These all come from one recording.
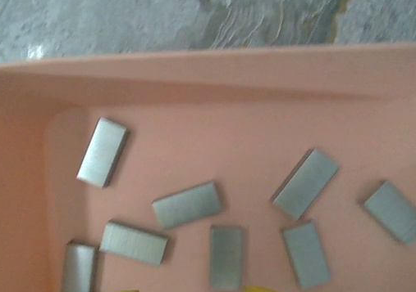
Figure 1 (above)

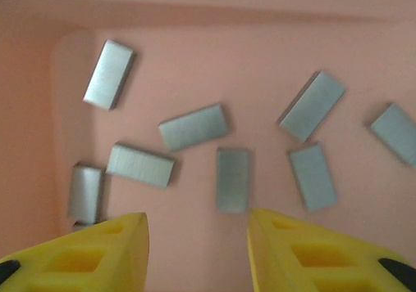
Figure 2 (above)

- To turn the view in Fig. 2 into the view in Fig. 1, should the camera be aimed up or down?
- Up
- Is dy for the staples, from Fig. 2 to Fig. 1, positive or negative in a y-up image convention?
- Negative
